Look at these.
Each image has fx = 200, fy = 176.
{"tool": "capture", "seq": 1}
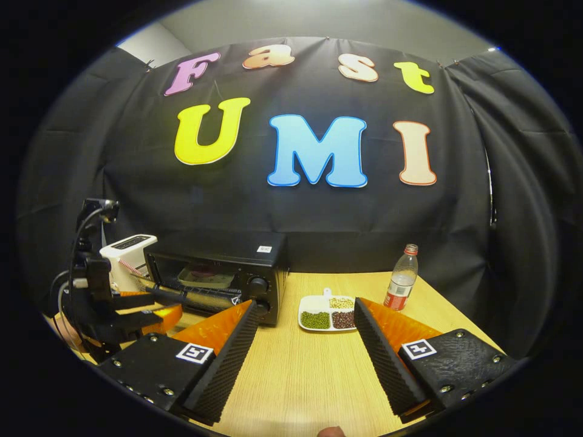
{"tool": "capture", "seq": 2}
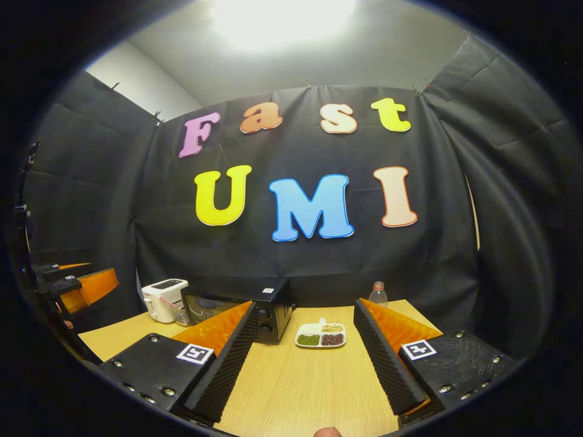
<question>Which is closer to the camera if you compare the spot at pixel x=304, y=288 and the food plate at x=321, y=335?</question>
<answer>food plate at x=321, y=335</answer>
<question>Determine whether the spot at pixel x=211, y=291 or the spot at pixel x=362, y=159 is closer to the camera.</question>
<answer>spot at pixel x=211, y=291</answer>
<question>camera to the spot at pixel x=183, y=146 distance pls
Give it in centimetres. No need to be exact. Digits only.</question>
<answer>94</answer>
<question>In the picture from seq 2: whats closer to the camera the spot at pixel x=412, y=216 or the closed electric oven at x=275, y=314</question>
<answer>closed electric oven at x=275, y=314</answer>
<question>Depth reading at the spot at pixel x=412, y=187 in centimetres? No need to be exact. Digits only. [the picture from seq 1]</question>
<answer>58</answer>
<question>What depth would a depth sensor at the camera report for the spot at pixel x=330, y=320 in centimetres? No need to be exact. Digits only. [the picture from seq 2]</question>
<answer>62</answer>
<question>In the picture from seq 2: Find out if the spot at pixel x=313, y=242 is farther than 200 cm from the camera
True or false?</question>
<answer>false</answer>
